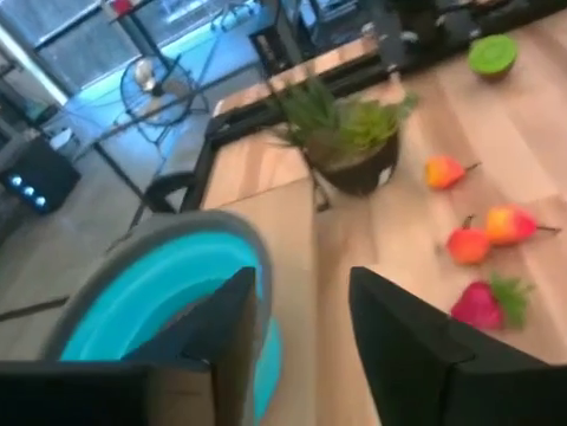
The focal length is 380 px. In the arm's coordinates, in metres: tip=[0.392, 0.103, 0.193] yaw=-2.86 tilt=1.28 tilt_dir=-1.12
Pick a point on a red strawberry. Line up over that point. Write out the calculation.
Red strawberry: at (490, 305)
Where the gripper would land: below the image
Error right in the image: about 0.058 m
Error up in the image: about 0.090 m
Image right, in the arm's axes = (cos(yaw), sin(yaw)) = (cos(-2.86), sin(-2.86)) = (-0.961, -0.278)
Image up, in the arm's axes = (-sin(yaw), cos(yaw)) = (0.278, -0.961)
Move = error right * image right + error up * image up = 0.058 * (-0.961, -0.278) + 0.090 * (0.278, -0.961) = (-0.031, -0.103) m
Goal = tip + move = (0.392, 0.103) + (-0.031, -0.103) = (0.361, 0.000) m
Distance to move = sqrt((-0.031)^2 + (-0.103)^2) = 0.108 m
Lined up before the move (within 0.02 m)? 0.108 >= 0.02, so no
